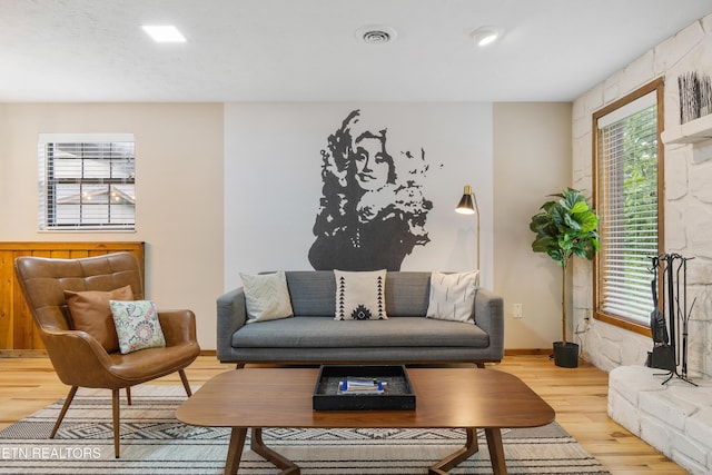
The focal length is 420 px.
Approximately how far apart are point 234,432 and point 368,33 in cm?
239

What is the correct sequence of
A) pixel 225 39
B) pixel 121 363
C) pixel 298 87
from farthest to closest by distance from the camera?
pixel 298 87
pixel 225 39
pixel 121 363

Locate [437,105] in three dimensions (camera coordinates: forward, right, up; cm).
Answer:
(411, 80, 129)

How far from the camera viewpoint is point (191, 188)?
4137mm

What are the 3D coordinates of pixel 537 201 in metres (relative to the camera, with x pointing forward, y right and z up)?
(4.12, 1.78, 0.35)

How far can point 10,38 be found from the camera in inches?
109

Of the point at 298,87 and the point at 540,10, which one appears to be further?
the point at 298,87

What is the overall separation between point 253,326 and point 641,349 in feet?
9.54

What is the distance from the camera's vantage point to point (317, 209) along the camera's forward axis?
4.12 meters

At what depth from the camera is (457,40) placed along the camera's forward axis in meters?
2.80

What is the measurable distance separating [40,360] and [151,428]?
223 centimetres

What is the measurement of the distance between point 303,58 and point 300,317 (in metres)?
2.10

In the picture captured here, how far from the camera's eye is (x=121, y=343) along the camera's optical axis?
2.59 m

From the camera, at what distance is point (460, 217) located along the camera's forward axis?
4.11 m

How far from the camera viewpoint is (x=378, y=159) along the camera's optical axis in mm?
4113

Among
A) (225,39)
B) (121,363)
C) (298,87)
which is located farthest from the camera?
(298,87)

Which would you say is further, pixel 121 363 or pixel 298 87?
pixel 298 87

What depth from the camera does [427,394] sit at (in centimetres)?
190

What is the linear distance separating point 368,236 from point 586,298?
2099 mm

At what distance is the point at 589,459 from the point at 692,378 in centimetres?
92

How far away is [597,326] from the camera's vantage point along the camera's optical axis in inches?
145

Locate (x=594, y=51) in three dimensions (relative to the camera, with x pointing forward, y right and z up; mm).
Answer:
(3002, 1702, 1325)

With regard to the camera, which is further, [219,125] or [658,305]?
[219,125]
